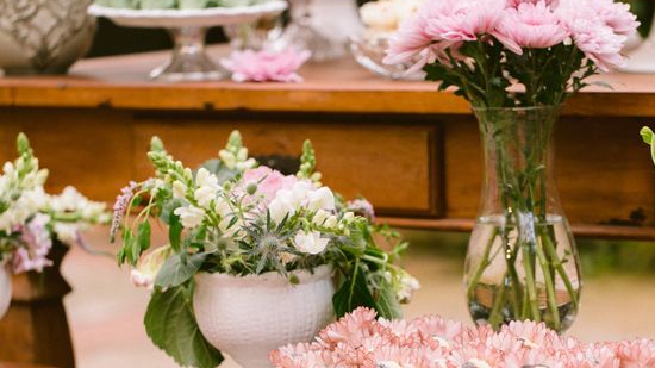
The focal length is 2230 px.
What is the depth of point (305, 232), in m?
2.310
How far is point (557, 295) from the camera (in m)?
2.472
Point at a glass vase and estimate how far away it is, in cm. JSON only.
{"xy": [522, 225], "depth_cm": 246.1}
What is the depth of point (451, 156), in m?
2.804
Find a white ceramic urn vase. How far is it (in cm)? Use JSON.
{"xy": [259, 323], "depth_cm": 235.3}
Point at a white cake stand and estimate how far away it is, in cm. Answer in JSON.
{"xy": [191, 35], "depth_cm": 311.3}
